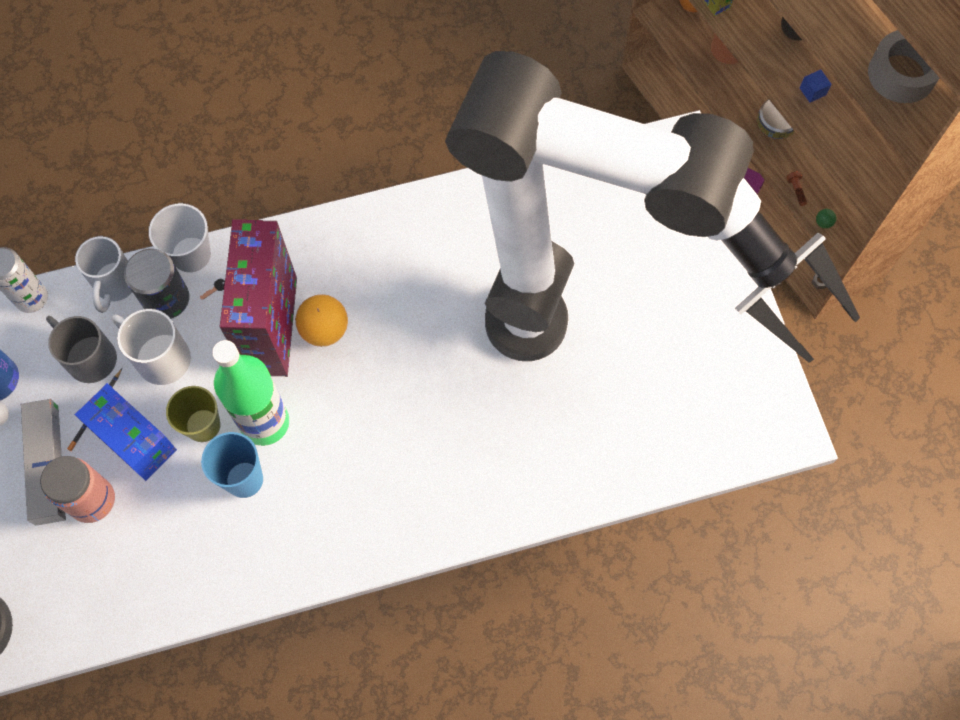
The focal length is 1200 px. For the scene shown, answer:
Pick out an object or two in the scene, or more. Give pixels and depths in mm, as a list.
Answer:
- cup (182, 236): 1904 mm

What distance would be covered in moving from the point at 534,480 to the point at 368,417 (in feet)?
0.878

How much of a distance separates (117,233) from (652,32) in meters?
1.247

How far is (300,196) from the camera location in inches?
105.76

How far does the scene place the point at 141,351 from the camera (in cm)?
184.6

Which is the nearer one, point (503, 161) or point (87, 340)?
point (503, 161)

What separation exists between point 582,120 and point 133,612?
3.132ft

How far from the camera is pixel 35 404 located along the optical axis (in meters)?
1.782

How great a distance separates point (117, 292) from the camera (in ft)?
6.082

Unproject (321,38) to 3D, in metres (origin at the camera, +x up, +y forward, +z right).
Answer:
(0.757, 2.830, -0.373)

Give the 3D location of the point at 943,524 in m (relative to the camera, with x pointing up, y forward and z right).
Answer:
(-0.333, 2.430, 0.937)

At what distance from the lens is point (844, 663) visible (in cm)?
233.6

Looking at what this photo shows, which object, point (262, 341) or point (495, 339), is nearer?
point (262, 341)

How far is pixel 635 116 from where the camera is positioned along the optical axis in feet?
9.045

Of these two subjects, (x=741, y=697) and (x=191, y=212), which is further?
(x=741, y=697)

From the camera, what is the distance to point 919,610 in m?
2.371

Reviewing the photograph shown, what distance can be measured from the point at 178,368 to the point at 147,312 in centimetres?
9.8

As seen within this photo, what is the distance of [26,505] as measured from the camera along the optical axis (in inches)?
68.10
